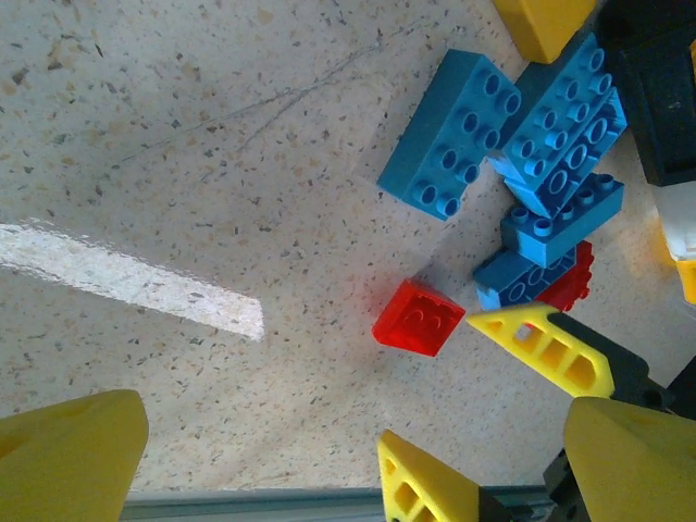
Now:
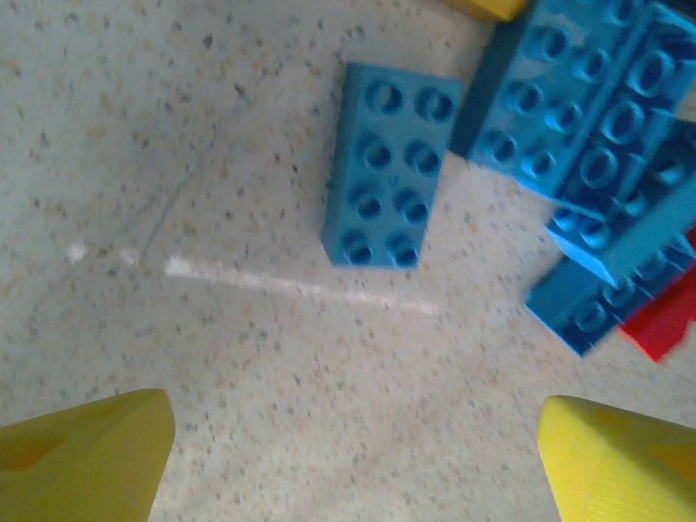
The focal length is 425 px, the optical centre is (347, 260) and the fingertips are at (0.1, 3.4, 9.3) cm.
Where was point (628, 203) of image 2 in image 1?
[563, 212]
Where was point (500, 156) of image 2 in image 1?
[524, 153]
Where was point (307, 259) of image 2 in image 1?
[360, 195]
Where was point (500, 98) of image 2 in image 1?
[533, 114]
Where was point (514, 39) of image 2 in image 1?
[549, 79]
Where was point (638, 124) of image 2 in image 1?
[581, 162]
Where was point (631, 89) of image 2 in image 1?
[586, 138]
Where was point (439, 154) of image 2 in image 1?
[498, 139]
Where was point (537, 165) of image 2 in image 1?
[534, 168]
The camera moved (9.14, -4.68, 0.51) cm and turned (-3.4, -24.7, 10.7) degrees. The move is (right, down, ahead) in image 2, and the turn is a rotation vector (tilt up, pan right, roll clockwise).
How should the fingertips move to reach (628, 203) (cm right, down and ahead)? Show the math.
Same point in image 1: (563, 212)
Lens distortion: small
Corrected for the turn = (563, 212) rotated by (3.4, 24.7, -10.7) degrees = (864, 80)
Parallax in x = 864 − 628 = 236 px
Pixels from centre = 864 − 347 = 517 px
Depth = (focal length × move right − pixels from centre × move ahead) / parallax = (425 × 9.14 − 517 × 0.51) / 236 = (3884.5 − 263.67) / 236 = 3620.83 / 236 = 15.3 cm
Right of the camera = (x − centre x) × depth / focal length = (628 − 347) × 15.3 / 425 = 10.1 cm
Down from the camera = (y − centre y) × depth / focal length = (203 − 260) × 15.3 / 425 = -2.1 cm
From the fingertips = (right, down, depth) − fingertips = (10.1, -2.1, 15.3) − (0.1, 3.4, 9.3) = (10.0, -5.5, 6.0) cm
If I closed now, would that point be between the fingertips? no
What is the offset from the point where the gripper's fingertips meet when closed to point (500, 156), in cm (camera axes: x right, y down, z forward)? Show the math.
Same point in image 1: (524, 153)
Lens distortion: small
Corrected for the turn = (524, 153) rotated by (3.4, 24.7, -10.7) degrees = (775, 19)
Parallax in x = 775 − 500 = 275 px
Pixels from centre = 775 − 347 = 428 px
Depth = (focal length × move right − pixels from centre × move ahead) / parallax = (425 × 9.14 − 428 × 0.51) / 275 = (3884.5 − 218.28) / 275 = 3666.22 / 275 = 13.3 cm
Right of the camera = (x − centre x) × depth / focal length = (500 − 347) × 13.3 / 425 = 4.8 cm
Down from the camera = (y − centre y) × depth / focal length = (156 − 260) × 13.3 / 425 = -3.3 cm
From the fingertips = (right, down, depth) − fingertips = (4.8, -3.3, 13.3) − (0.1, 3.4, 9.3) = (4.7, -6.7, 4.0) cm
If I closed now, would that point be between the fingertips? no
